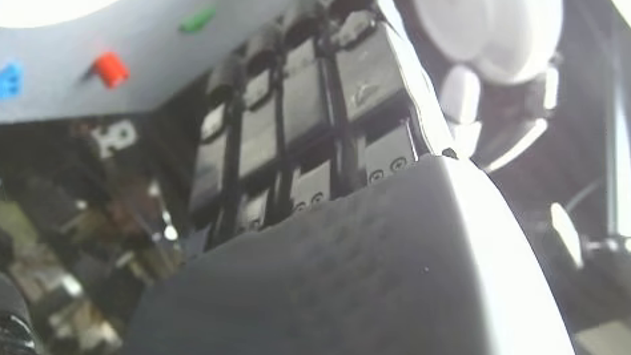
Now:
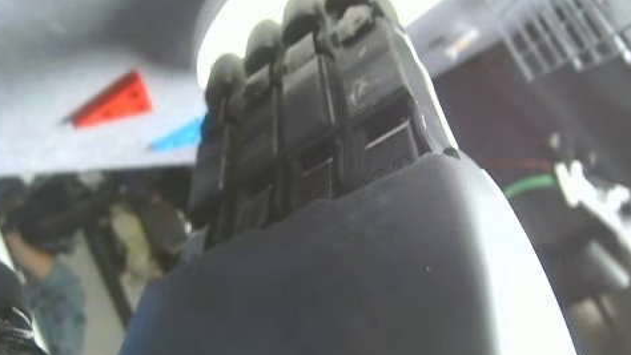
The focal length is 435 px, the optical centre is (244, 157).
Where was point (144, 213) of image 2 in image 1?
[24, 198]
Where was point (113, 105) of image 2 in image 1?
out of view
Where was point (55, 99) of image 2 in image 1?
out of view
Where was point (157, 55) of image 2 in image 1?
out of view
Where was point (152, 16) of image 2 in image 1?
out of view
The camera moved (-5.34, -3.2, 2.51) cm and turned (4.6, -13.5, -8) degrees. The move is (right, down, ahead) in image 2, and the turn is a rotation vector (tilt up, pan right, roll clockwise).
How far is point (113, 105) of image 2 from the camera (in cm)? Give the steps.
Same point in image 1: out of view, so can't triangulate
Estimated depth ≈ 25.2 cm
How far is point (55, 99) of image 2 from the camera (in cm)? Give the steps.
Same point in image 1: out of view, so can't triangulate
Estimated depth ≈ 22.9 cm
